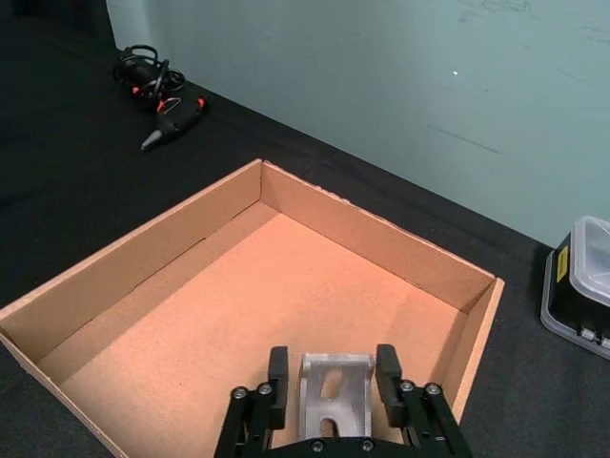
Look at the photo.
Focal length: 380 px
Please tell me the depth of pixel (63,40) as seen from the camera. Reply in plain English.

543 mm.

Give a pixel on an angle iron, and its distance along the optical axis in mm.

(334,402), 194 mm

